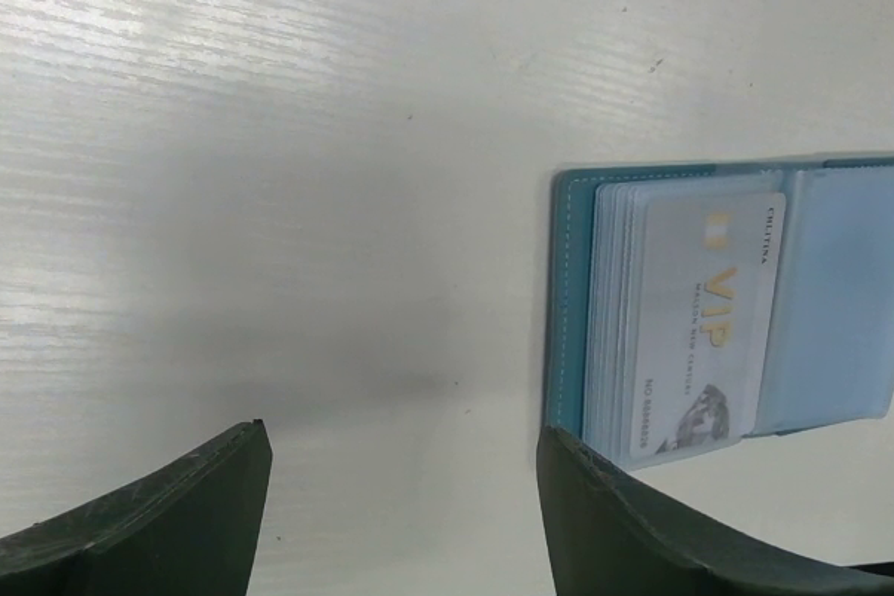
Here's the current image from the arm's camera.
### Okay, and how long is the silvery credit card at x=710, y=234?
I'd say 0.088 m.

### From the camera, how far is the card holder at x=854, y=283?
I'd estimate 0.228 m.

